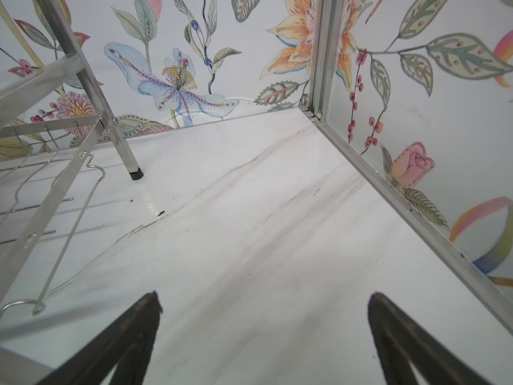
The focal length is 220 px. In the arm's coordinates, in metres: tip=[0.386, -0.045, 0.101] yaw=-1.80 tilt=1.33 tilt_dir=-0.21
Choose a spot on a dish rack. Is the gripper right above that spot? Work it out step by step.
Dish rack: at (37, 86)
Where the gripper would land: (265, 362)
Gap right in the image ≈ -0.160 m
Gap up in the image ≈ 0.125 m
Image right, in the arm's axes = (cos(yaw), sin(yaw)) = (cos(-1.80), sin(-1.80)) = (-0.227, -0.974)
Image up, in the arm's axes = (-sin(yaw), cos(yaw)) = (0.974, -0.227)
Move = gap right × image right + gap up × image up = -0.160 × (-0.227, -0.974) + 0.125 × (0.974, -0.227) = (0.158, 0.127) m
Goal = tip + move = (0.386, -0.045) + (0.158, 0.127) = (0.544, 0.082) m
Length of the move = √(0.158² + 0.127²) = 0.203 m
Lined up (within 0.02 m)? 0.203 ≥ 0.02, so no
